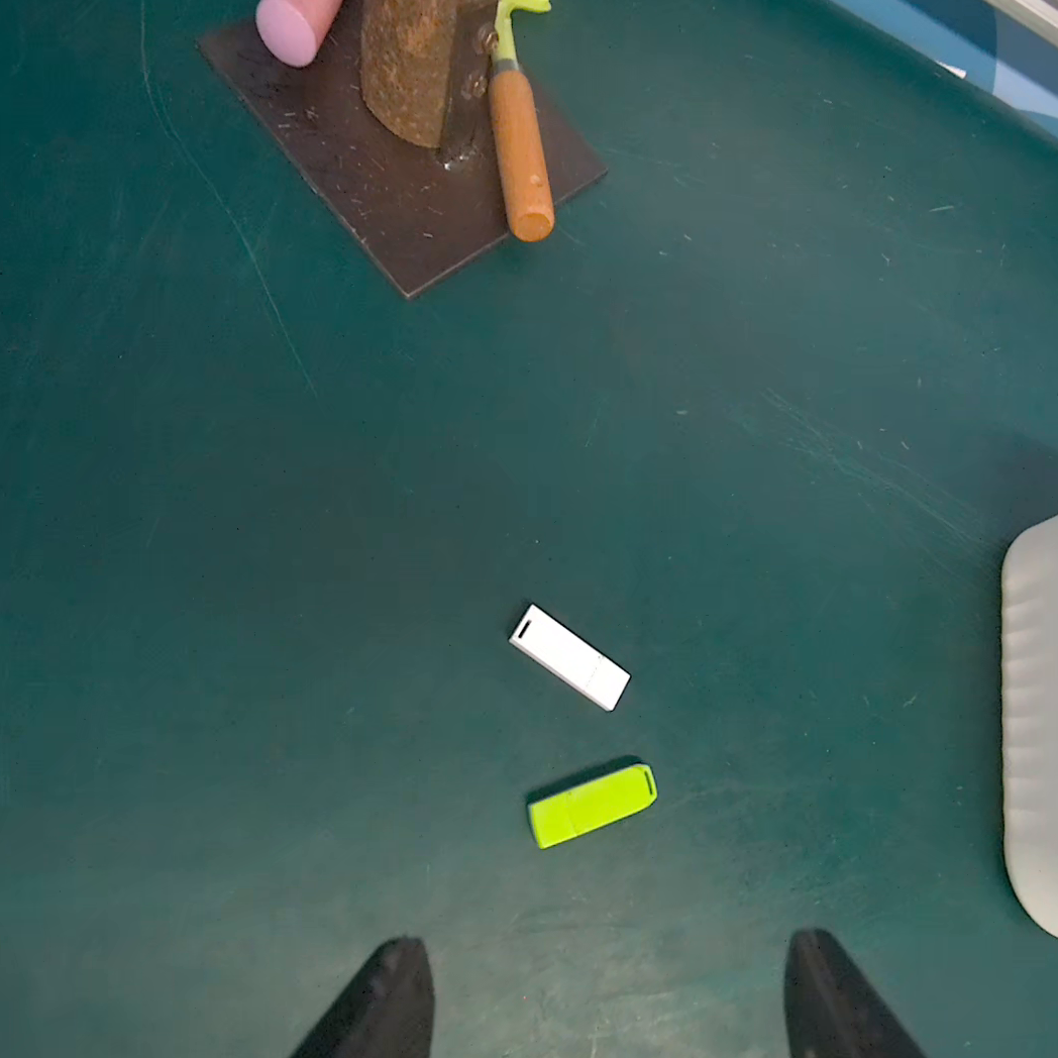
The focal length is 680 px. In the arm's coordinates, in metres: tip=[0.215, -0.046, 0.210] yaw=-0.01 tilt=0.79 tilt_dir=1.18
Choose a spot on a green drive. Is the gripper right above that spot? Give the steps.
Green drive: at (594, 804)
Where the gripper would land: (445, 788)
Gap right in the image ≈ 0.063 m
Gap up in the image ≈ -0.008 m
Image right, in the arm's axes = (cos(yaw), sin(yaw)) = (cos(-0.01), sin(-0.01)) = (1.000, -0.010)
Image up, in the arm's axes = (-sin(yaw), cos(yaw)) = (0.010, 1.000)
Move = gap right × image right + gap up × image up = 0.063 × (1.000, -0.010) + (-0.008) × (0.010, 1.000) = (0.063, -0.009) m
Goal = tip + move = (0.215, -0.046) + (0.063, -0.009) = (0.278, -0.055) m
Length of the move = √(0.063² + (-0.009)²) = 0.064 m
Lined up (within 0.02 m)? 0.064 ≥ 0.02, so no
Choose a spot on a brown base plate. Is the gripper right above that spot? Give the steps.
Brown base plate: at (410, 188)
Where the gripper would land: (445, 788)
Gap right in the image ≈ -0.033 m
Gap up in the image ≈ 0.255 m
Image right, in the arm's axes = (cos(yaw), sin(yaw)) = (cos(-0.01), sin(-0.01)) = (1.000, -0.010)
Image up, in the arm's axes = (-sin(yaw), cos(yaw)) = (0.010, 1.000)
Move = gap right × image right + gap up × image up = -0.033 × (1.000, -0.010) + 0.255 × (0.010, 1.000) = (-0.030, 0.255) m
Goal = tip + move = (0.215, -0.046) + (-0.030, 0.255) = (0.185, 0.209) m
Length of the move = √((-0.030)² + 0.255²) = 0.257 m
Lined up (within 0.02 m)? 0.257 ≥ 0.02, so no
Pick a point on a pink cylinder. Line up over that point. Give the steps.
Pink cylinder: at (306, 5)
Where the gripper would land: (445, 788)
Gap right in the image ≈ -0.080 m
Gap up in the image ≈ 0.303 m
Image right, in the arm's axes = (cos(yaw), sin(yaw)) = (cos(-0.01), sin(-0.01)) = (1.000, -0.010)
Image up, in the arm's axes = (-sin(yaw), cos(yaw)) = (0.010, 1.000)
Move = gap right × image right + gap up × image up = -0.080 × (1.000, -0.010) + 0.303 × (0.010, 1.000) = (-0.077, 0.304) m
Goal = tip + move = (0.215, -0.046) + (-0.077, 0.304) = (0.138, 0.258) m
Length of the move = √((-0.077)² + 0.304²) = 0.314 m
Lined up to begin with (within 0.02 m)? 0.314 ≥ 0.02, so no
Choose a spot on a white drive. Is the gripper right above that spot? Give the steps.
White drive: at (568, 658)
Where the gripper would land: (445, 788)
Gap right in the image ≈ 0.050 m
Gap up in the image ≈ 0.049 m
Image right, in the arm's axes = (cos(yaw), sin(yaw)) = (cos(-0.01), sin(-0.01)) = (1.000, -0.010)
Image up, in the arm's axes = (-sin(yaw), cos(yaw)) = (0.010, 1.000)
Move = gap right × image right + gap up × image up = 0.050 × (1.000, -0.010) + 0.049 × (0.010, 1.000) = (0.050, 0.049) m
Goal = tip + move = (0.215, -0.046) + (0.050, 0.049) = (0.265, 0.003) m
Length of the move = √(0.050² + 0.049²) = 0.070 m
Lined up (within 0.02 m)? 0.070 ≥ 0.02, so no
